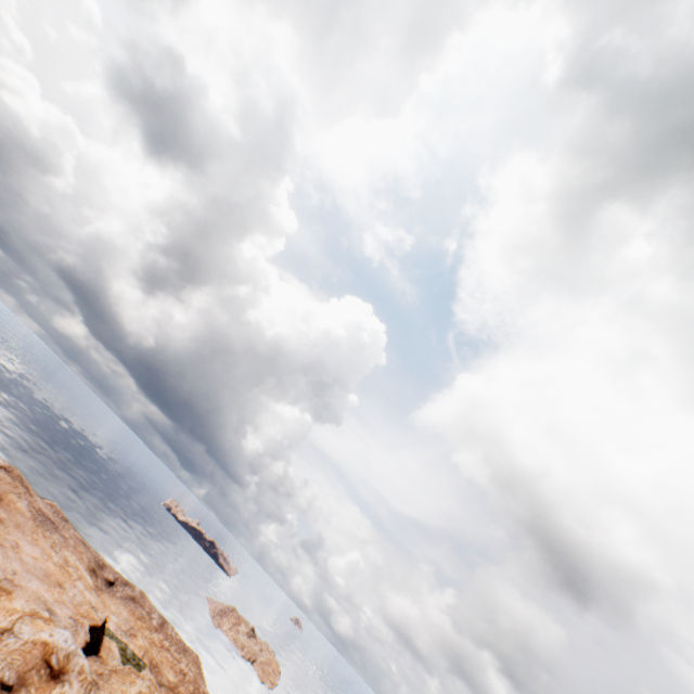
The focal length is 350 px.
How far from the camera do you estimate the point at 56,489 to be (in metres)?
71.2

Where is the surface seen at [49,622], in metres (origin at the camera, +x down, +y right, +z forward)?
(17.41, -18.78, 21.89)

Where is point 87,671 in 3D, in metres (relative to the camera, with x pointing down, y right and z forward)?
(18.19, -14.55, 19.44)

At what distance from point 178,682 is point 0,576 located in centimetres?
2762

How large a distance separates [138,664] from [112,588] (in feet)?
27.4

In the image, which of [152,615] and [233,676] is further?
[233,676]

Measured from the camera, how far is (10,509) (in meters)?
26.2

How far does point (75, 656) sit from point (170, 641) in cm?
2812

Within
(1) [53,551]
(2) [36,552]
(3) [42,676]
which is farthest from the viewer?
(1) [53,551]

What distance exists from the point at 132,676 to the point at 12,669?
9170 millimetres

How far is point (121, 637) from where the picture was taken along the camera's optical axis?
33.4 m

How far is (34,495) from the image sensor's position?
30.8 metres

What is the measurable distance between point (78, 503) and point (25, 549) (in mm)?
63994

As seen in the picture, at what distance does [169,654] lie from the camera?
39000mm

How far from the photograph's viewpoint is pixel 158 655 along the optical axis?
3703 centimetres

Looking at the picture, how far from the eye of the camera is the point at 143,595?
41.8 meters

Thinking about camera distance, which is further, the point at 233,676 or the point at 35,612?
the point at 233,676

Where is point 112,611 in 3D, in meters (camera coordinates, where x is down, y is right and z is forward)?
(26.56, -23.62, 34.91)

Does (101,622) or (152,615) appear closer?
(101,622)

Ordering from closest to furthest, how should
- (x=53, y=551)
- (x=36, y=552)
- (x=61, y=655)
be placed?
(x=61, y=655), (x=36, y=552), (x=53, y=551)

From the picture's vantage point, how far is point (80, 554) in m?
33.8

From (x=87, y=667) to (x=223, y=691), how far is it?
208 feet

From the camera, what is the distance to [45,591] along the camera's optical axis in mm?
23734
